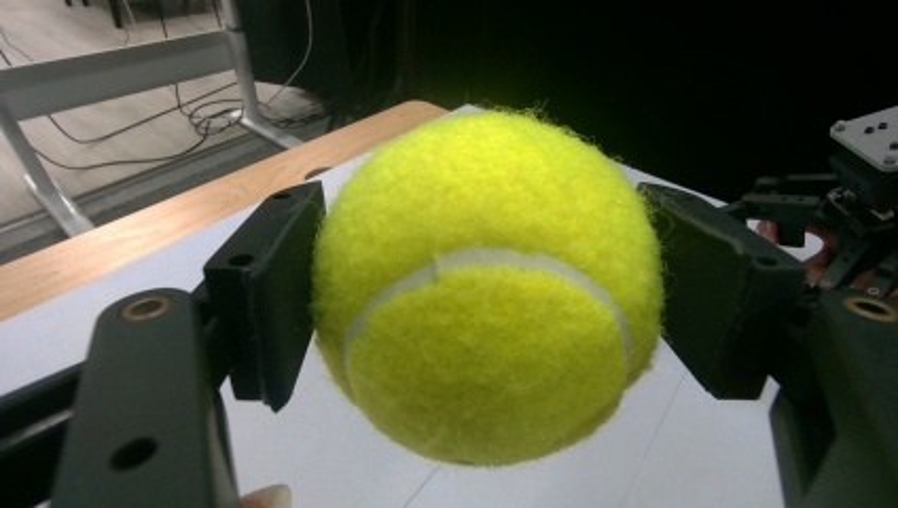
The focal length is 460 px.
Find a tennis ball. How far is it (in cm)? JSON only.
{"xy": [488, 271], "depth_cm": 7.2}
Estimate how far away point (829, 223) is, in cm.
32.6
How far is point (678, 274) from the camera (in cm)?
9.6
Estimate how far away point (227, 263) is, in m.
0.08
